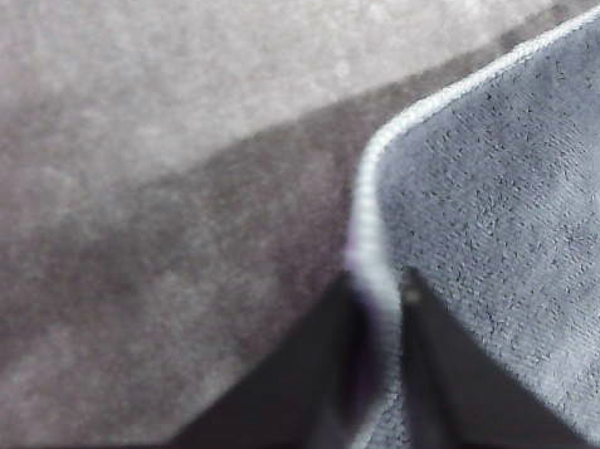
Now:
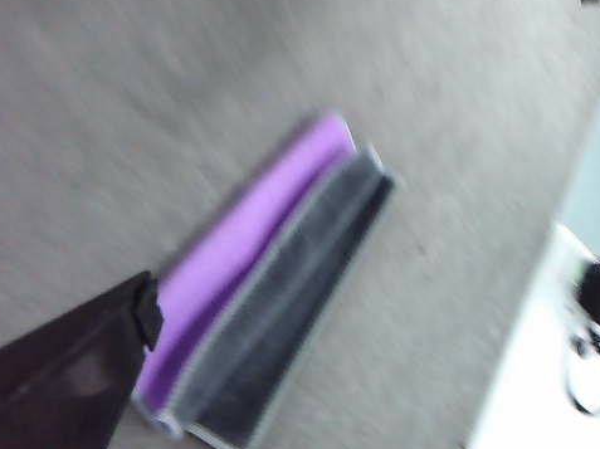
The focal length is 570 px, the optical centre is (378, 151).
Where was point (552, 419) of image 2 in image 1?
out of view
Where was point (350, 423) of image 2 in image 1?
out of view
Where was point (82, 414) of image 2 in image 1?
on the gripper
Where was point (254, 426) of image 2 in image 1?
out of view
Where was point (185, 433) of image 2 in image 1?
out of view
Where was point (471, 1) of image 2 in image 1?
out of view
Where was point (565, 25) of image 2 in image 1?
out of view
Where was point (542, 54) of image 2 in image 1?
out of view
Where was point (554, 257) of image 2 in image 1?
out of view
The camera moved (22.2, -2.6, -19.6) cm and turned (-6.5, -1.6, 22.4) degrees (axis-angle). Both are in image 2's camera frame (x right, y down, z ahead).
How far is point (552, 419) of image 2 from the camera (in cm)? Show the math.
In image 1: out of view, so can't triangulate
Depth by eye ≈ 54.4 cm
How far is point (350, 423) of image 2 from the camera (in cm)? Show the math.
In image 1: out of view, so can't triangulate
Depth by eye ≈ 43.1 cm
